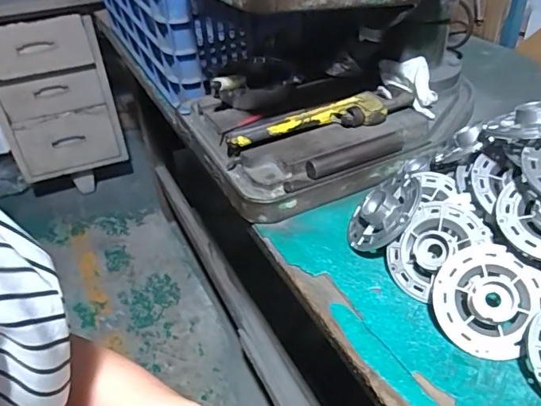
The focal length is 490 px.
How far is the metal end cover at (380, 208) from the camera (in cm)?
59.9
